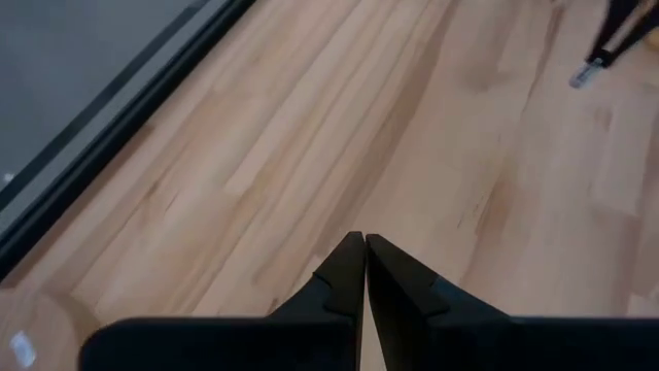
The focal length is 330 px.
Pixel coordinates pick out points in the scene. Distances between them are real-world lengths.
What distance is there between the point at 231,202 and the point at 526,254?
298 mm

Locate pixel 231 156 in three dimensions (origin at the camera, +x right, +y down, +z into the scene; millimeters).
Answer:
(-111, -37, 369)

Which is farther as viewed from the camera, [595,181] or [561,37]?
[561,37]

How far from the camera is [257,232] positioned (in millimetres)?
332

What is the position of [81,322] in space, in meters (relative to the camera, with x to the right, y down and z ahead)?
(-0.211, 0.112, 0.278)

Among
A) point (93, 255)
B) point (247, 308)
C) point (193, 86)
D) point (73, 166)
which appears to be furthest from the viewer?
point (193, 86)

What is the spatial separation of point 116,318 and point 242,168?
0.182 m

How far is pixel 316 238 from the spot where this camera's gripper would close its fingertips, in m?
0.223

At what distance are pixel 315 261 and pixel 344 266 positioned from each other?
0.247 m

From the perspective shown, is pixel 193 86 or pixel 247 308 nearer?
pixel 247 308

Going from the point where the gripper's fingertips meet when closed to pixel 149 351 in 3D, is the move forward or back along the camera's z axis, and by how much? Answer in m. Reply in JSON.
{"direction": "back", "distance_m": 0.075}

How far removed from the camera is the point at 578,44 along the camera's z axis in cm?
43.2

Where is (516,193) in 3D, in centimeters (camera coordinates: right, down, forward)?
(19.3, 0.4, 34.6)

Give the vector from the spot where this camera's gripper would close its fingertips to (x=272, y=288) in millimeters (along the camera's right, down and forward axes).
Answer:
(-65, 73, 200)

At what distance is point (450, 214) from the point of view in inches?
13.28

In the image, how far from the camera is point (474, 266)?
1.036 ft

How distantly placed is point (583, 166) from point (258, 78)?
1.263 ft

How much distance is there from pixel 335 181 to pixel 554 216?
0.226m

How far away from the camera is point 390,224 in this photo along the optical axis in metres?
0.334

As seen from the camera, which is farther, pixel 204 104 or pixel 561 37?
pixel 561 37

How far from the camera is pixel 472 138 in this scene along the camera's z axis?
37.4cm

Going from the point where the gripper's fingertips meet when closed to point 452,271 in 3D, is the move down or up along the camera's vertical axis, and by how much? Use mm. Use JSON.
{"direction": "down", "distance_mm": 59}

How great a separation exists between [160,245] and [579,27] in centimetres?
58.4

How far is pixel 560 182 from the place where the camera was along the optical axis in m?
0.350

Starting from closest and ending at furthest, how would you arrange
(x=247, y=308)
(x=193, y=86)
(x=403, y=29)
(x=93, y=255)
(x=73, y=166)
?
(x=247, y=308), (x=93, y=255), (x=73, y=166), (x=193, y=86), (x=403, y=29)

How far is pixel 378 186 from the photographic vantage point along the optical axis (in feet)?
1.153

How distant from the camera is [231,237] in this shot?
1.084 ft
